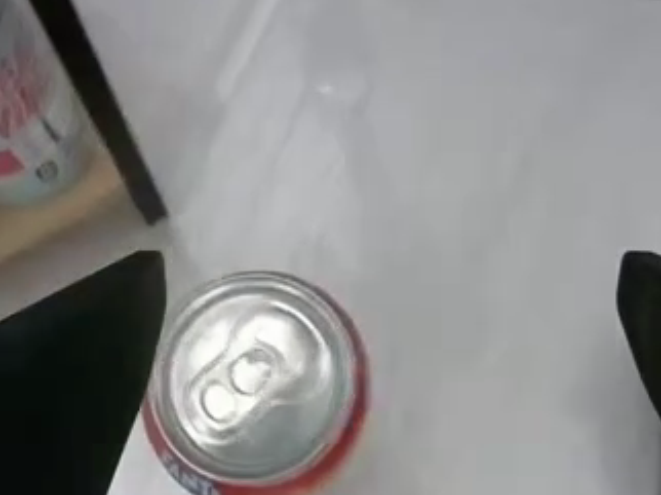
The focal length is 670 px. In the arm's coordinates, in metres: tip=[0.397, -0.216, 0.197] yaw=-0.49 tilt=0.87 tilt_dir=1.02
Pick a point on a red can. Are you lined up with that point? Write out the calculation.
Red can: at (255, 415)
Going straight down, the gripper lands at: (345, 376)
Error right in the picture ≈ -0.023 m
Error up in the picture ≈ -0.011 m
Picture right, in the arm's axes = (cos(yaw), sin(yaw)) = (cos(-0.49), sin(-0.49)) = (0.882, -0.471)
Picture up, in the arm's axes = (-sin(yaw), cos(yaw)) = (0.471, 0.882)
Move = error right × picture right + error up × picture up = -0.023 × (0.882, -0.471) + (-0.011) × (0.471, 0.882) = (-0.025, 0.001) m
Goal = tip + move = (0.397, -0.216) + (-0.025, 0.001) = (0.372, -0.215) m
Distance to move = √((-0.025)² + 0.001²) = 0.025 m
Lined up (within 0.02 m)? 0.025 ≥ 0.02, so no
